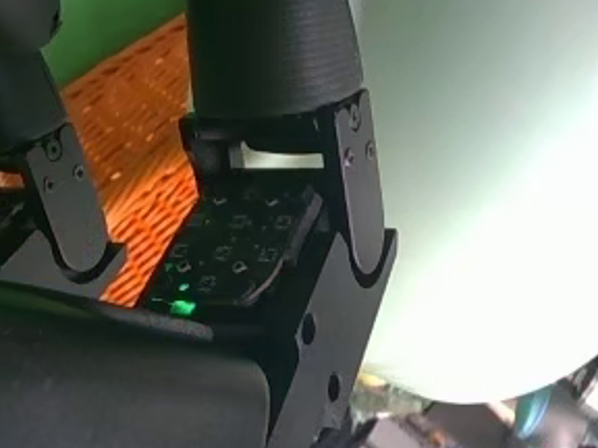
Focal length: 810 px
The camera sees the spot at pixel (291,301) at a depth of 104mm.
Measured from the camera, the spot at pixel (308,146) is 113mm away.
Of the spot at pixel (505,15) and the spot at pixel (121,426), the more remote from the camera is the spot at pixel (505,15).
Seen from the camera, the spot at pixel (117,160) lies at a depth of 351mm.
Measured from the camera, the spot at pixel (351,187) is 116mm away.
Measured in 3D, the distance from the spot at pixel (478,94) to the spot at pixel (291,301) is 120mm.
